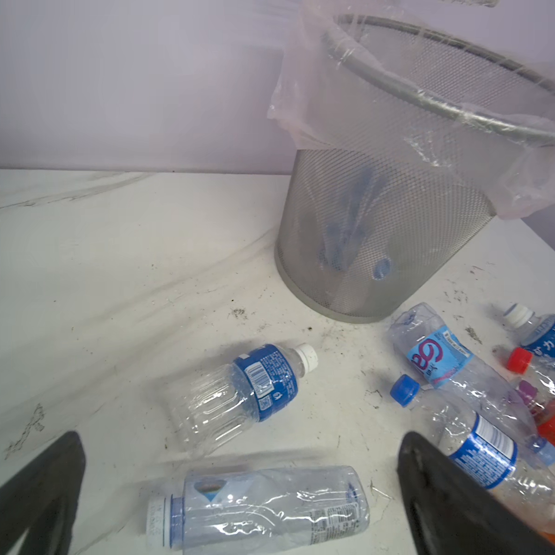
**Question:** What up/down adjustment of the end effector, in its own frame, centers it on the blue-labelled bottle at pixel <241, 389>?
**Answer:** down by 15.1 centimetres

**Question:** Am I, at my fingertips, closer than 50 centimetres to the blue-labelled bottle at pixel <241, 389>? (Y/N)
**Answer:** Y

